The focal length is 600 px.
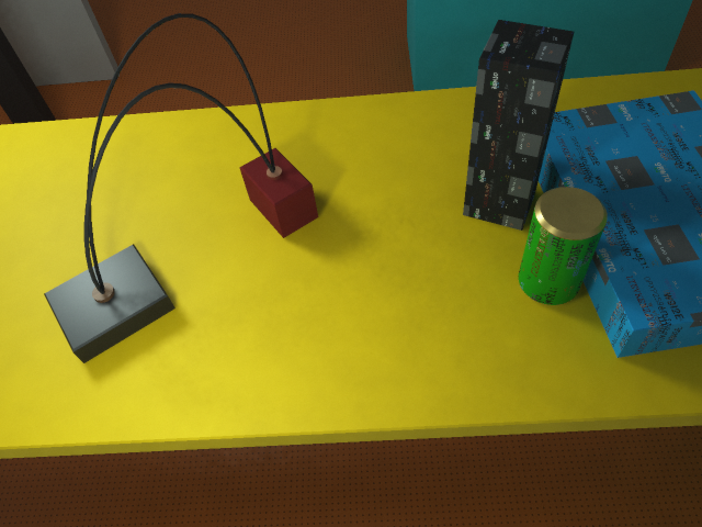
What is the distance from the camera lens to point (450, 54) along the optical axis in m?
1.98

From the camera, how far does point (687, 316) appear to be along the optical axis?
22.49 inches

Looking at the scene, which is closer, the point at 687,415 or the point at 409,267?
the point at 687,415

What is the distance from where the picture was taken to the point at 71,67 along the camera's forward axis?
2.28 m

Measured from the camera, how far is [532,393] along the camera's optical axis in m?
0.60

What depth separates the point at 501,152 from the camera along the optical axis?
635 millimetres

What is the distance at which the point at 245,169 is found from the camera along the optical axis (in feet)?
2.38

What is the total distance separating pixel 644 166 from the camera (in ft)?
2.25

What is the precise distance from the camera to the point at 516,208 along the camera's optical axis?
2.266ft

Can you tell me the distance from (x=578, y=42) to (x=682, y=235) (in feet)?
5.06

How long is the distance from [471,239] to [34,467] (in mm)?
1264

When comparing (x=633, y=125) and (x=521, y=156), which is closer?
(x=521, y=156)

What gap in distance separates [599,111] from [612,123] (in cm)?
2.5

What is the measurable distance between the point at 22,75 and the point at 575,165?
1.72 metres

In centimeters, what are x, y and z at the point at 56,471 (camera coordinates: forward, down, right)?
(143.0, 49.3, -69.8)

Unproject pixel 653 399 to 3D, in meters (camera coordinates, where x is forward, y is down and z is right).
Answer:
(0.584, 0.131, 0.292)
